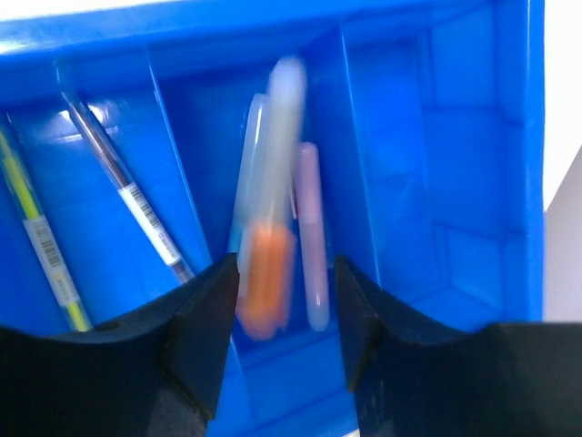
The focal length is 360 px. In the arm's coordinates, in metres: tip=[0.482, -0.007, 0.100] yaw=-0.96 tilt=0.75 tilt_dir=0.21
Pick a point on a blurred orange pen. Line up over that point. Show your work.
Blurred orange pen: pixel (265, 282)
Spot straight below the gripper: (262, 238)
Offset right in the picture ~ -0.001 m
Offset up in the picture ~ -0.021 m
Picture right, in the arm's axes = (cos(yaw), sin(yaw)) = (cos(-0.96), sin(-0.96)) = (0.574, -0.819)
Picture up, in the arm's axes = (-sin(yaw), cos(yaw)) = (0.819, 0.574)
Move = offset right * picture right + offset up * picture up = -0.001 * (0.574, -0.819) + (-0.021) * (0.819, 0.574) = (-0.018, -0.011) m
New position = tip + move = (0.482, -0.007) + (-0.018, -0.011) = (0.464, -0.018) m
Length of the move = sqrt((-0.018)**2 + (-0.011)**2) = 0.021 m
Already lined up (within 0.02 m)? 0.021 >= 0.02, so no
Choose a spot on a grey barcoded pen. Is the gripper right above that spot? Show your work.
Grey barcoded pen: pixel (137, 205)
Spot straight below the gripper: (262, 238)
Offset right in the picture ~ -0.062 m
Offset up in the picture ~ 0.016 m
Picture right, in the arm's axes = (cos(yaw), sin(yaw)) = (cos(-0.96), sin(-0.96)) = (0.574, -0.819)
Picture up, in the arm's axes = (-sin(yaw), cos(yaw)) = (0.819, 0.574)
Move = offset right * picture right + offset up * picture up = -0.062 * (0.574, -0.819) + 0.016 * (0.819, 0.574) = (-0.022, 0.060) m
New position = tip + move = (0.482, -0.007) + (-0.022, 0.060) = (0.460, 0.053) m
Length of the move = sqrt((-0.022)**2 + 0.060**2) = 0.064 m
Lined up (within 0.02 m)? 0.064 >= 0.02, so no
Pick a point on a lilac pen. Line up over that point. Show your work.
Lilac pen: pixel (311, 237)
Spot straight below the gripper: (262, 238)
Offset right in the picture ~ 0.033 m
Offset up in the picture ~ -0.006 m
Picture right, in the arm's axes = (cos(yaw), sin(yaw)) = (cos(-0.96), sin(-0.96)) = (0.574, -0.819)
Picture up, in the arm's axes = (-sin(yaw), cos(yaw)) = (0.819, 0.574)
Move = offset right * picture right + offset up * picture up = 0.033 * (0.574, -0.819) + (-0.006) * (0.819, 0.574) = (0.014, -0.030) m
New position = tip + move = (0.482, -0.007) + (0.014, -0.030) = (0.496, -0.037) m
Length of the move = sqrt(0.014**2 + (-0.030)**2) = 0.033 m
Already lined up (within 0.02 m)? 0.033 >= 0.02, so no
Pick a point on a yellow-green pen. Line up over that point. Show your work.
Yellow-green pen: pixel (41, 246)
Spot straight below the gripper: (262, 238)
Offset right in the picture ~ -0.108 m
Offset up in the picture ~ -0.003 m
Picture right, in the arm's axes = (cos(yaw), sin(yaw)) = (cos(-0.96), sin(-0.96)) = (0.574, -0.819)
Picture up, in the arm's axes = (-sin(yaw), cos(yaw)) = (0.819, 0.574)
Move = offset right * picture right + offset up * picture up = -0.108 * (0.574, -0.819) + (-0.003) * (0.819, 0.574) = (-0.064, 0.087) m
New position = tip + move = (0.482, -0.007) + (-0.064, 0.087) = (0.418, 0.080) m
Length of the move = sqrt((-0.064)**2 + 0.087**2) = 0.108 m
Already lined up (within 0.02 m)? 0.108 >= 0.02, so no
